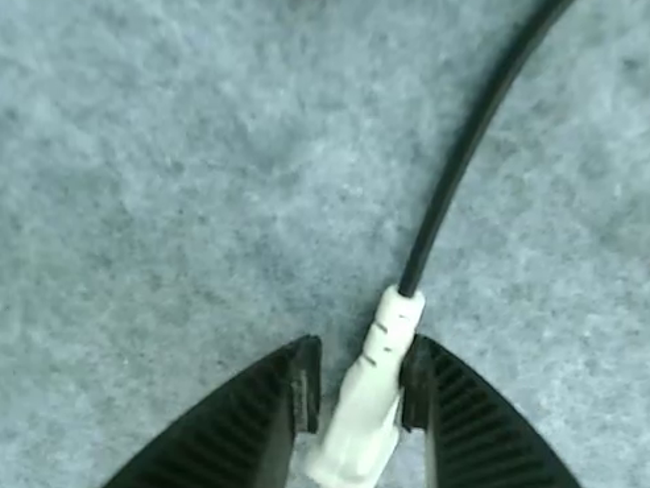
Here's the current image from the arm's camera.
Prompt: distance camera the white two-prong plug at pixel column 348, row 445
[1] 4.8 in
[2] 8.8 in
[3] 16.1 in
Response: 1

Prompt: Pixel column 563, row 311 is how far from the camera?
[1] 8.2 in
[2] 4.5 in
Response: 2

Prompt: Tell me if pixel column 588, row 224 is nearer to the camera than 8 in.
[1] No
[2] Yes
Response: 2

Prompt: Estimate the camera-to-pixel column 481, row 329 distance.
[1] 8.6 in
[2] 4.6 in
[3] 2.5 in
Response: 2

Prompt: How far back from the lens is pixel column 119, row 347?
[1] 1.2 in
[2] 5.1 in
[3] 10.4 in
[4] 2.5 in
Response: 2

